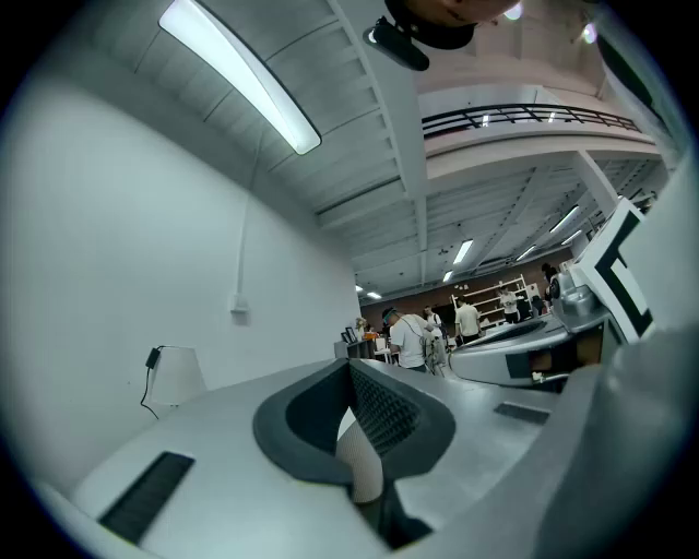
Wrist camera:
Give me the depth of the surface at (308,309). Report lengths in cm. The camera sees the surface at (308,309) at a depth of 140 cm.
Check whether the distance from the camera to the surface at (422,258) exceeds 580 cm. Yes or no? No.
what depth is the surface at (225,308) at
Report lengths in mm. Looking through the camera, the surface at (225,308) is about 737 mm away.
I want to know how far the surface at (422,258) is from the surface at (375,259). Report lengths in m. A string stretched from the surface at (422,258) to the surface at (375,259) would measure 1.04 m.
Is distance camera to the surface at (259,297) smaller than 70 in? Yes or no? Yes.
